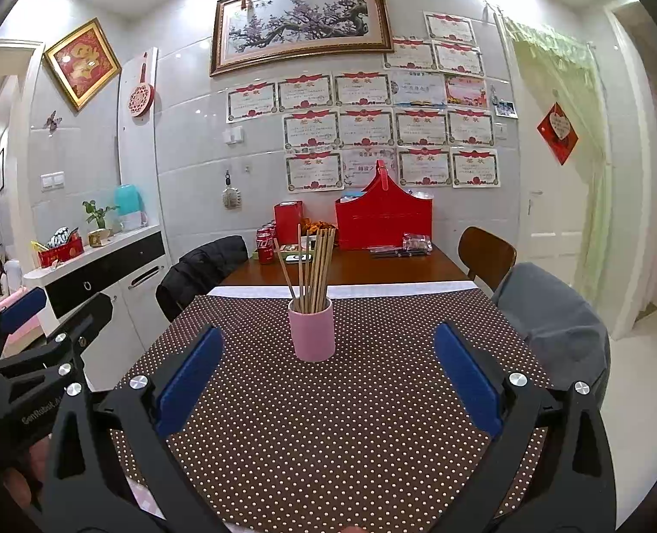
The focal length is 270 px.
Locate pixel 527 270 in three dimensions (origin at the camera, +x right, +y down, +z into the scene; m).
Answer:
(0.560, 0.022, 0.595)

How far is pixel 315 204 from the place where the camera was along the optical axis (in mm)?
1280

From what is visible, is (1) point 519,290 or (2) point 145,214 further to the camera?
(2) point 145,214

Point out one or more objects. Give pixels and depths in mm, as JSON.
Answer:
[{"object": "cup", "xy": [311, 329], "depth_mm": 455}]

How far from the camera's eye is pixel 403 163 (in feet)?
3.838

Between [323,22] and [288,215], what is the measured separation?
104.7cm

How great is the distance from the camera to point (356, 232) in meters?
1.117

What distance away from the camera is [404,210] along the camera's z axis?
1.049m

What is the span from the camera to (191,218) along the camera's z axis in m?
1.363

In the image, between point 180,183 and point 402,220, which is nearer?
point 402,220

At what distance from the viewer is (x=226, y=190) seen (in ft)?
4.231

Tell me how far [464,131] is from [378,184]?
1.929 ft

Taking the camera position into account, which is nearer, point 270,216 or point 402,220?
point 402,220

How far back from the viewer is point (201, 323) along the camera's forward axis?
61.8cm

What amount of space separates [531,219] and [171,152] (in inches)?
85.94

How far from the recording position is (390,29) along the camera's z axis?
89.8 cm

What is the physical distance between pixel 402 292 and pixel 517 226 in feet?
3.394

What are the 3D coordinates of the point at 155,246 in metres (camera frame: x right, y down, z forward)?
(-1.024, -0.103, 1.336)
